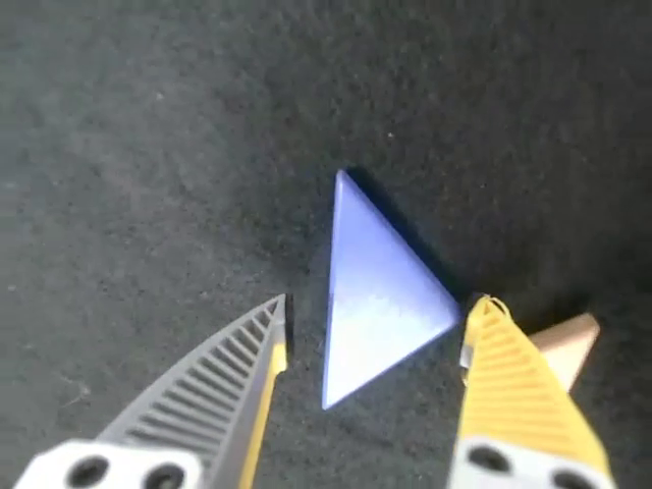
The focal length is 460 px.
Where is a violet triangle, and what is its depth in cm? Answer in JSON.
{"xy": [379, 290], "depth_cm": 11.4}
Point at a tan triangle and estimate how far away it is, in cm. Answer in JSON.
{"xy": [571, 341], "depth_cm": 11.2}
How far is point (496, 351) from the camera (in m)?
0.103
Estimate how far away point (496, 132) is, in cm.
10.2
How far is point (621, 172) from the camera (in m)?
0.100
